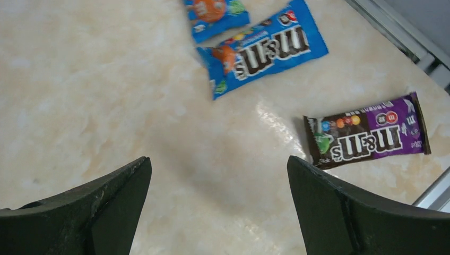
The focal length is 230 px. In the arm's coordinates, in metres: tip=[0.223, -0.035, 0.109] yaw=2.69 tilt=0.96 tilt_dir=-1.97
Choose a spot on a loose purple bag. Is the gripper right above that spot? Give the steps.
Loose purple bag: at (369, 133)
Where the gripper would land: (227, 156)
Gap right in the picture ≈ 0.138 m
Gap up in the picture ≈ 0.023 m
Picture right, in the arm's axes = (cos(yaw), sin(yaw)) = (cos(2.69), sin(2.69)) = (-0.900, 0.436)
Picture up, in the arm's axes = (-sin(yaw), cos(yaw)) = (-0.436, -0.900)
Move = gap right × picture right + gap up × picture up = 0.138 × (-0.900, 0.436) + 0.023 × (-0.436, -0.900) = (-0.134, 0.039) m
New position = tip + move = (0.223, -0.035) + (-0.134, 0.039) = (0.089, 0.004) m
Length of the move = √((-0.134)² + 0.039²) = 0.140 m
Lined up (within 0.02 m)? 0.140 ≥ 0.02, so no
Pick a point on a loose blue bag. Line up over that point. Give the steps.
Loose blue bag: at (262, 50)
Where the gripper would land: (227, 156)
Gap right in the picture ≈ 0.036 m
Gap up in the picture ≈ 0.101 m
Picture right, in the arm's axes = (cos(yaw), sin(yaw)) = (cos(2.69), sin(2.69)) = (-0.900, 0.436)
Picture up, in the arm's axes = (-sin(yaw), cos(yaw)) = (-0.436, -0.900)
Move = gap right × picture right + gap up × picture up = 0.036 × (-0.900, 0.436) + 0.101 × (-0.436, -0.900) = (-0.076, -0.075) m
New position = tip + move = (0.223, -0.035) + (-0.076, -0.075) = (0.147, -0.110) m
Length of the move = √((-0.076)² + (-0.075)²) = 0.107 m
Already lined up (within 0.02 m)? 0.107 ≥ 0.02, so no
